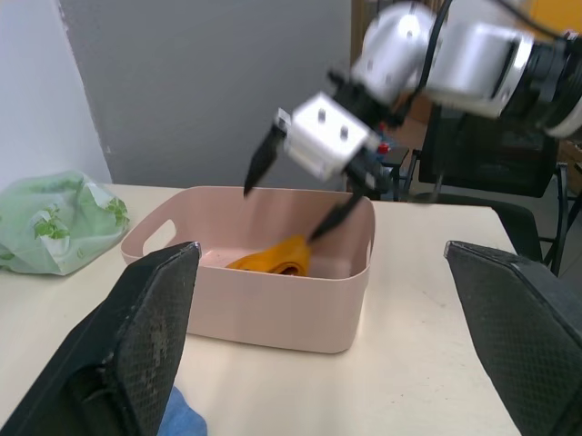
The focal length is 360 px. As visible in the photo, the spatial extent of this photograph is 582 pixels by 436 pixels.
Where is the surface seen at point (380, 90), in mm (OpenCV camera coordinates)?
(71, -99, 280)

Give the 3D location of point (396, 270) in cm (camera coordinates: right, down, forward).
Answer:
(12.4, 6.1, 41.7)

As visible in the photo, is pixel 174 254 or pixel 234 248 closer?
pixel 174 254

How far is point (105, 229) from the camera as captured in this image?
19.44 inches

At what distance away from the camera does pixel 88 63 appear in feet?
2.438

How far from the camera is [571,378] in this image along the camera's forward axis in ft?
0.190

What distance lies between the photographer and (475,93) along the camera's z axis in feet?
0.881

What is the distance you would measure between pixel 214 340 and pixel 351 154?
0.729ft

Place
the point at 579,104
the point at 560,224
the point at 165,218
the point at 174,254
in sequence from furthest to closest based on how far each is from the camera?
the point at 560,224 → the point at 165,218 → the point at 579,104 → the point at 174,254

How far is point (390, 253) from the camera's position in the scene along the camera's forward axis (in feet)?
1.454

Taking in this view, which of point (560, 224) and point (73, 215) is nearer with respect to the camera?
point (73, 215)

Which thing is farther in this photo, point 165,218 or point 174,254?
point 165,218

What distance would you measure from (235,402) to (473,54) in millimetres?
325

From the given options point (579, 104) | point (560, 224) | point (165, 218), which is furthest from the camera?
point (560, 224)

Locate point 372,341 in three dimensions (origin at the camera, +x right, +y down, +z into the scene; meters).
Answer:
(0.077, 0.116, 0.332)

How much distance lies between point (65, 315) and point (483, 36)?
1.597ft

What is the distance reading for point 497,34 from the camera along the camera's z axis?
0.252m

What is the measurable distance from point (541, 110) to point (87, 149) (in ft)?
2.598

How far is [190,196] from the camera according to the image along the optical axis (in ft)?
1.461

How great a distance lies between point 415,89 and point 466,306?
0.245 metres

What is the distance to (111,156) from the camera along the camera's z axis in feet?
2.714

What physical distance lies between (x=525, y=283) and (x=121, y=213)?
541 mm

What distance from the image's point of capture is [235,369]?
0.319 metres
